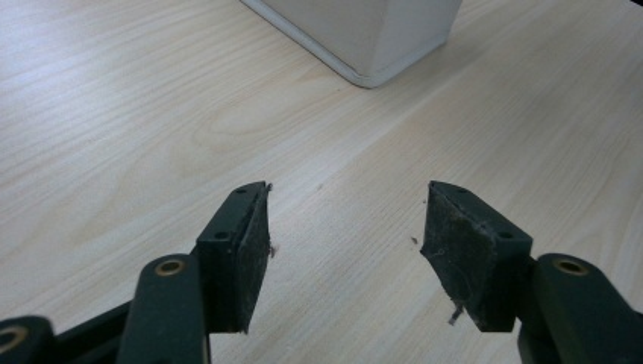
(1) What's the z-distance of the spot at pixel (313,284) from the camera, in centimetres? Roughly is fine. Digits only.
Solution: 16
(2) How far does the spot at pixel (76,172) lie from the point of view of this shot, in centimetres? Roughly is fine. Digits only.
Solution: 17
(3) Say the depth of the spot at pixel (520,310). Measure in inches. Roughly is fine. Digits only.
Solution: 3
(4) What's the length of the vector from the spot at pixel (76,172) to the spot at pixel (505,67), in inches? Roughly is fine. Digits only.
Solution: 12
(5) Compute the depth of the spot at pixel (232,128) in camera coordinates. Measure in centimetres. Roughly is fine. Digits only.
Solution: 20
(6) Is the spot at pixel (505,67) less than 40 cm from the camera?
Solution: Yes
